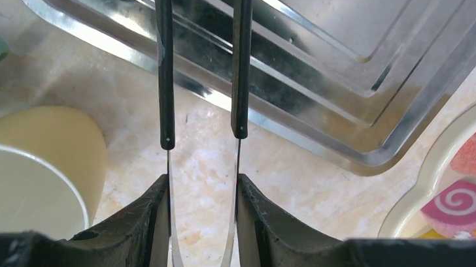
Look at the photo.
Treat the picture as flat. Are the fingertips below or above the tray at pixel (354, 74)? below
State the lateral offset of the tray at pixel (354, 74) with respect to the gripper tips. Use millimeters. 125 mm right
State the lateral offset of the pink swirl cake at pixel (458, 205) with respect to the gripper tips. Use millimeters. 256 mm right
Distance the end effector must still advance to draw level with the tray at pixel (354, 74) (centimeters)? approximately 11.8 cm
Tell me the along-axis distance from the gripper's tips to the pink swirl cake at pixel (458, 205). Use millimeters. approximately 53 mm
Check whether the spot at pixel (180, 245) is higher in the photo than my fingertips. no
